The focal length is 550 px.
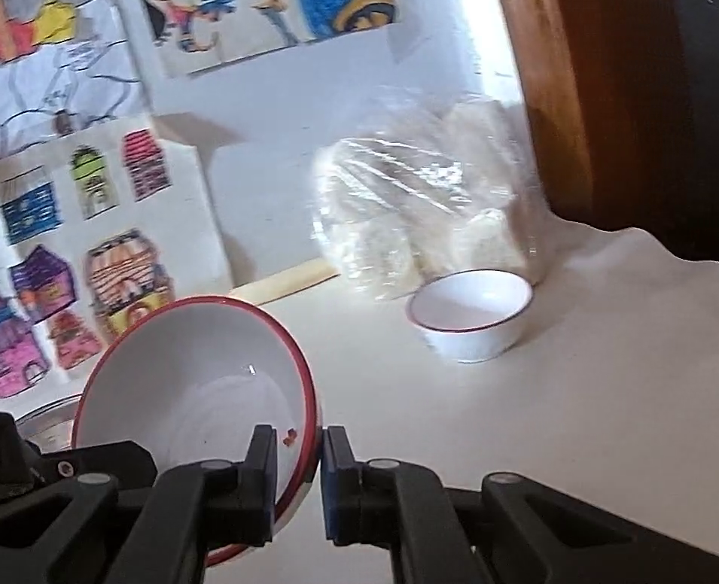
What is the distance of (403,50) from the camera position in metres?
0.567

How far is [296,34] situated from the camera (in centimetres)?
51.4

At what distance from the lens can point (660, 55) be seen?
0.549 meters

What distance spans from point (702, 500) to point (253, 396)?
0.708 feet

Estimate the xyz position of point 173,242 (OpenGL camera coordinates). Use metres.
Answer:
(-0.178, 0.048, -0.517)

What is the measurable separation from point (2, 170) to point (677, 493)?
557 mm

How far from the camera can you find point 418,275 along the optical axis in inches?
19.57

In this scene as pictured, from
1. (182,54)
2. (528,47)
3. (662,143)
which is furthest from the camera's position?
(662,143)

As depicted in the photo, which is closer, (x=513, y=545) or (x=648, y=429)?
(x=513, y=545)

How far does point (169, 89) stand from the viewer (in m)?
0.476

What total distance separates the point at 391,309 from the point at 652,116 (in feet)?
1.281

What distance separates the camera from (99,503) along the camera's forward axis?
2.92 inches

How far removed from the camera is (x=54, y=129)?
439mm

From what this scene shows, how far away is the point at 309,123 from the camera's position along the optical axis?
1.785 feet

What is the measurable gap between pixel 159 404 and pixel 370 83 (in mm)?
474

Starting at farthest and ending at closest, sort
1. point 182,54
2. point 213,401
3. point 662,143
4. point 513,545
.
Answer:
1. point 662,143
2. point 182,54
3. point 213,401
4. point 513,545

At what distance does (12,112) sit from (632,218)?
2.126 ft

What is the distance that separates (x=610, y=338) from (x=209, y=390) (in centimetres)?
29.0

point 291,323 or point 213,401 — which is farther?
point 291,323

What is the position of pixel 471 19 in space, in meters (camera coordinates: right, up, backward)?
(0.136, 0.312, -0.582)

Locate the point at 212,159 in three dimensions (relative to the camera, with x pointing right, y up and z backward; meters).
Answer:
(-0.139, 0.128, -0.513)

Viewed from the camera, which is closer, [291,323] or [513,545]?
[513,545]

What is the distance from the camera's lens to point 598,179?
1.771 ft
